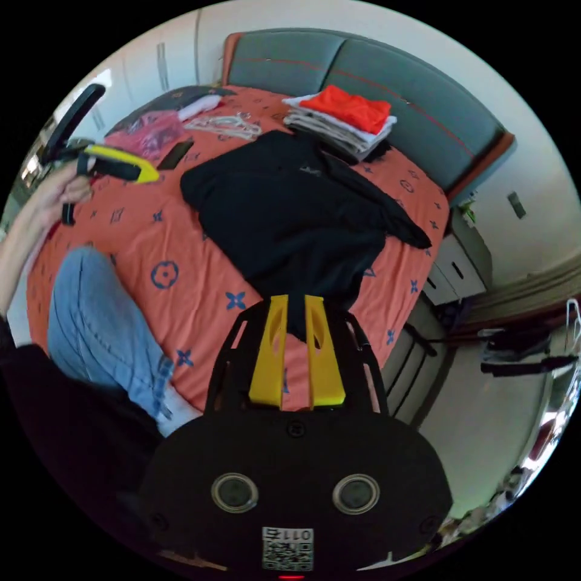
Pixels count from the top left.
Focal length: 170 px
Tell me the distance from the viewpoint to the spot at pixel (271,156). Give it in cm. Format: JSON Answer: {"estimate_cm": 40.4}
Give me the depth of the spot at pixel (250,250). Give it in cm. Format: JSON Answer: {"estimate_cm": 33.0}
Where along the depth axis is the spot at pixel (320,326), counting from the camera? Give it in cm. Format: JSON Answer: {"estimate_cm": 9.2}
Depth comparison between the spot at pixel (384,318) and the spot at pixel (327,416): which is farther? Format: JSON Answer: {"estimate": "spot at pixel (384,318)"}
